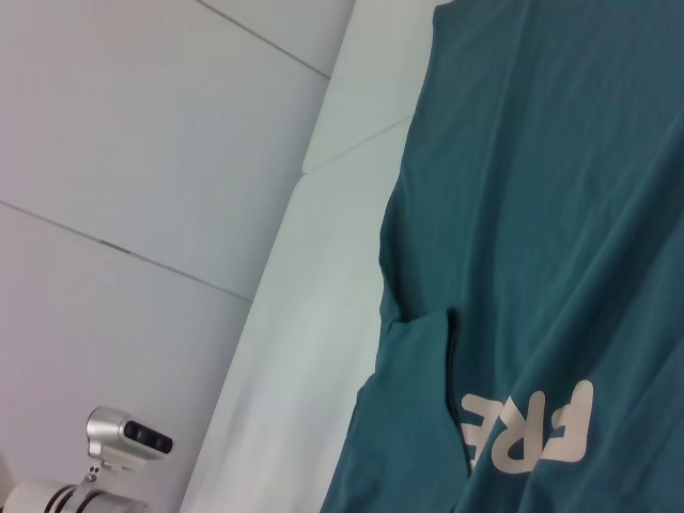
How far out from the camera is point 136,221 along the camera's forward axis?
3.218 feet

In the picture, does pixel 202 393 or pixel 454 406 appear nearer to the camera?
pixel 454 406

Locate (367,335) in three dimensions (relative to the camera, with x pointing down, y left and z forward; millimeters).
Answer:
(74, -18, 631)

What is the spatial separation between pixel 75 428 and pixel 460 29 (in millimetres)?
747

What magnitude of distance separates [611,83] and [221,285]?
0.71 metres

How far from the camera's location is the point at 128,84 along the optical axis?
3.214 ft

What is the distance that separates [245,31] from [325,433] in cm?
70.6

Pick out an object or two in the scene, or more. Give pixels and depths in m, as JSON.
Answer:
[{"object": "lettering", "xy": [529, 429], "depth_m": 0.378}]

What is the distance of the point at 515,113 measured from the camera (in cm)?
54.4

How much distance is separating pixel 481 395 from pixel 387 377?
11.0 centimetres

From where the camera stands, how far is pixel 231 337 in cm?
103.7

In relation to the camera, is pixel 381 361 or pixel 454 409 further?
pixel 381 361

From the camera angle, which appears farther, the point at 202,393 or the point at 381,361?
the point at 202,393

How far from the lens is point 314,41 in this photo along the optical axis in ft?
3.65

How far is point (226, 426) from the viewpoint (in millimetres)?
883

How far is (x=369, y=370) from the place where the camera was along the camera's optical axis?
60.2 centimetres

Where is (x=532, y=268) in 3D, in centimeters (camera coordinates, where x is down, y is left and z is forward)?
(0.7, -12.9, 45.4)

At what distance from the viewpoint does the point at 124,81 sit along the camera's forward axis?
3.207 ft
